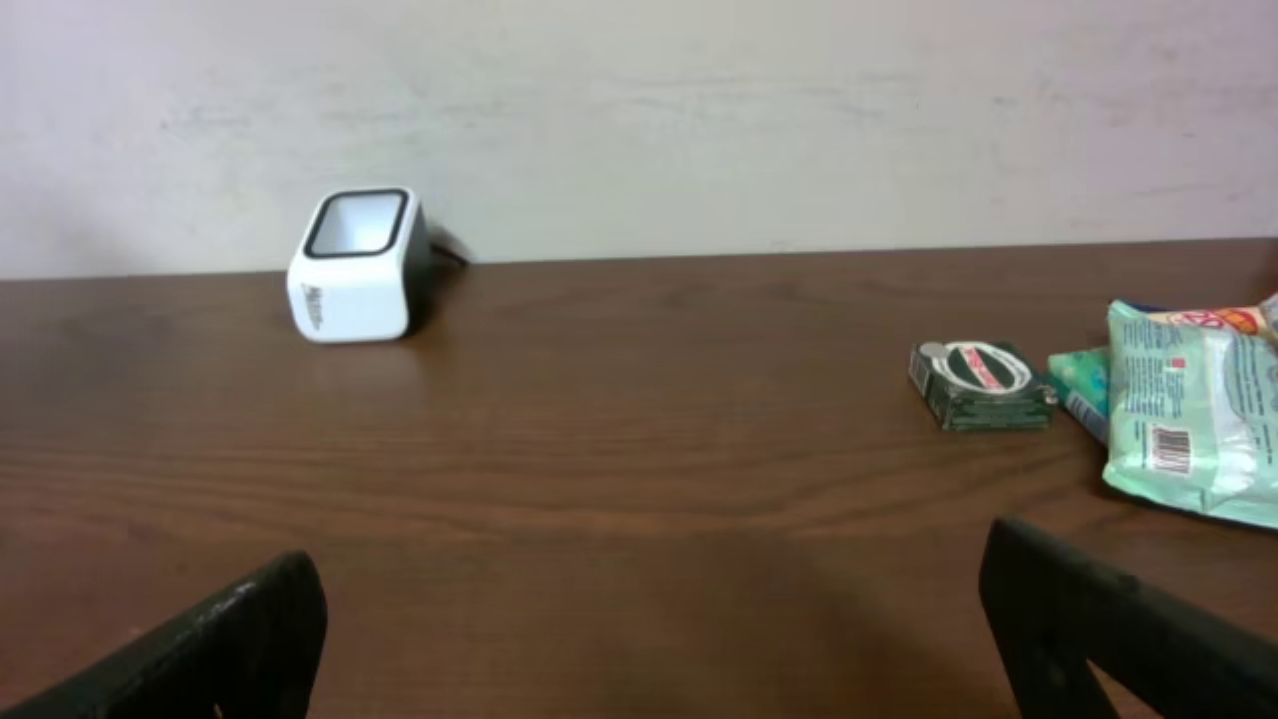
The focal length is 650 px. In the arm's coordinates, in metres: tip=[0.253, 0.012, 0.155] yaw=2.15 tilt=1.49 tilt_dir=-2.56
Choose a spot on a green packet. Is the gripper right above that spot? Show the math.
Green packet: at (1191, 372)
Where the gripper would land: below the image
Offset right in the image ≈ 0.279 m
Offset up in the image ≈ 0.216 m
Image right, in the arm's axes = (cos(yaw), sin(yaw)) = (cos(2.15), sin(2.15)) = (-0.547, 0.837)
Image up, in the arm's axes = (-sin(yaw), cos(yaw)) = (-0.837, -0.547)
Move = offset right × image right + offset up × image up = 0.279 × (-0.547, 0.837) + 0.216 × (-0.837, -0.547) = (-0.333, 0.115) m
Goal = tip + move = (0.253, 0.012) + (-0.333, 0.115) = (-0.080, 0.127) m
Length of the move = √((-0.333)² + 0.115²) = 0.352 m
Lined up (within 0.02 m)? 0.352 ≥ 0.02, so no
